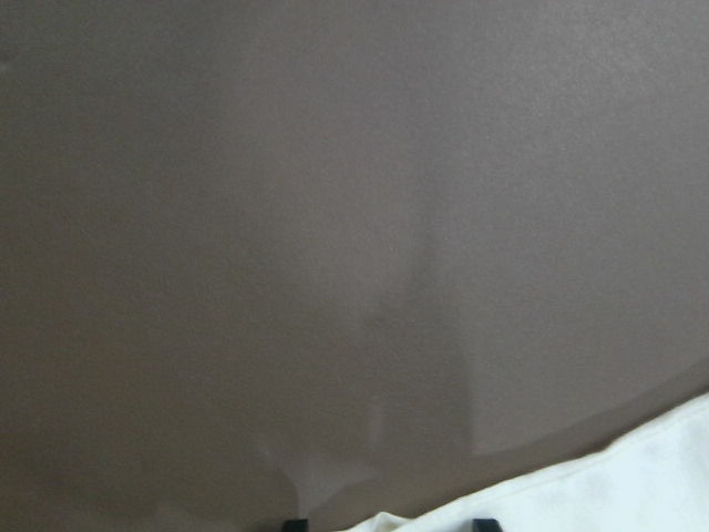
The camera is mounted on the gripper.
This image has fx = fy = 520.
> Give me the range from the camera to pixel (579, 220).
0.175 m
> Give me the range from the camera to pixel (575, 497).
0.163 m
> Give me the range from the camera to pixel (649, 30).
0.181 m
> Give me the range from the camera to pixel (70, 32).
0.150 m
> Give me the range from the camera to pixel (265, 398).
0.156 m
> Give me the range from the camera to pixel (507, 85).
0.172 m
